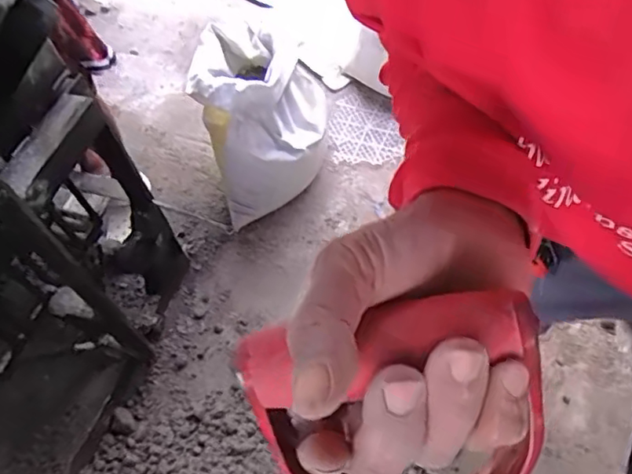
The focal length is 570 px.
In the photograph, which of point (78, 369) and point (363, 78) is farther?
point (363, 78)

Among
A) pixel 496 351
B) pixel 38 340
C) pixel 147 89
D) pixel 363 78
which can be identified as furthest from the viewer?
pixel 147 89

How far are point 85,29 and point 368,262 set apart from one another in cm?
121.6

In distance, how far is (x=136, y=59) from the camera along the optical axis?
209.8 centimetres

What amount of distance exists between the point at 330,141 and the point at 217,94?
50.5cm

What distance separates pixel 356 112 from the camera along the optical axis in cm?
178.8

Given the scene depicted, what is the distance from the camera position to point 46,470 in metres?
1.24

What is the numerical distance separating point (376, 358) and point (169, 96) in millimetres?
1944

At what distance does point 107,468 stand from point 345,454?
47.11 inches

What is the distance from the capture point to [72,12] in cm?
122.9

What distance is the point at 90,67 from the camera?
47.93 inches

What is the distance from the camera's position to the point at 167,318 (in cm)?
142.1

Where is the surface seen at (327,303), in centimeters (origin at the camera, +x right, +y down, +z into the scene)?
(0.4, 2.3, 20.1)

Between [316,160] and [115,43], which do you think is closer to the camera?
[316,160]

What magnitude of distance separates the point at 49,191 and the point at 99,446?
0.59 m

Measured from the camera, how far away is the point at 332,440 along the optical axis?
0.732 feet

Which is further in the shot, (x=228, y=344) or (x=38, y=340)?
(x=228, y=344)

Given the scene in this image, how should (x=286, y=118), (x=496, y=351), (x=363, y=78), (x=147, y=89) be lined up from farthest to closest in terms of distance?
1. (x=147, y=89)
2. (x=363, y=78)
3. (x=286, y=118)
4. (x=496, y=351)

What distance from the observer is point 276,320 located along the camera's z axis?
145.3 centimetres

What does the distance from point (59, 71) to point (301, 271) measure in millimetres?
714

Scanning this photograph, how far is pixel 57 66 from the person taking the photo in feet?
3.66

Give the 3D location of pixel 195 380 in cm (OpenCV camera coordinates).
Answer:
(-27.9, 33.4, 135.9)

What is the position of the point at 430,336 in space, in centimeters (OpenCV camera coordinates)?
(4.2, 3.6, 20.7)
